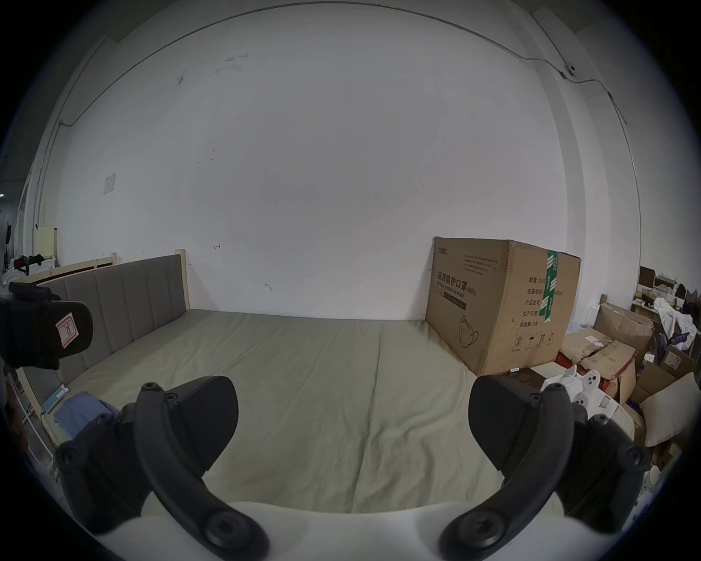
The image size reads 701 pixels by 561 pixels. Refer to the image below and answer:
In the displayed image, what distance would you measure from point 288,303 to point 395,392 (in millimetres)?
779

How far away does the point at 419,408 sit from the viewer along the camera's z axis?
494 millimetres

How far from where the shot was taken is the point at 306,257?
1.10 m

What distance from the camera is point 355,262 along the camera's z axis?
1123mm

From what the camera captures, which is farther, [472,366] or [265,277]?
[265,277]

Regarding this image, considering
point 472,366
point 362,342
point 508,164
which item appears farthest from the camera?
point 508,164

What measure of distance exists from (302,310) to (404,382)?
2.356 ft

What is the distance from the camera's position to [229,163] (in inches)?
38.01

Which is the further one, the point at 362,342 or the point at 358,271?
the point at 358,271

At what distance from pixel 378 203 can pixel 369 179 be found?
141mm

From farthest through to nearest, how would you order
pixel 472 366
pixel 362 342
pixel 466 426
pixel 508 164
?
pixel 508 164
pixel 362 342
pixel 472 366
pixel 466 426

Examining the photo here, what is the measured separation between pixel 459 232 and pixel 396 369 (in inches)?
34.66

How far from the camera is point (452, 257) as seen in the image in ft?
3.02

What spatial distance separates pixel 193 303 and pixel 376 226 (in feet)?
4.03

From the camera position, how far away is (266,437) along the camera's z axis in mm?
368

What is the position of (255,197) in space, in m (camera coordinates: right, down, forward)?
(-0.522, -0.456, 1.021)

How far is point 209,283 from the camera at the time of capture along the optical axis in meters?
1.09

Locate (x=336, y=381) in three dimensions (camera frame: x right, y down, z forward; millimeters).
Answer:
(-44, 319, 617)

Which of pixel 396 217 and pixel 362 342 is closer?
pixel 362 342

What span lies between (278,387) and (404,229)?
0.95 metres

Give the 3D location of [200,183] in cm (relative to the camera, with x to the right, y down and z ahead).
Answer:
(-90.7, -58.5, 97.3)

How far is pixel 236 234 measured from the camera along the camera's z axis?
1.05 m

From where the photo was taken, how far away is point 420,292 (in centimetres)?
118.0
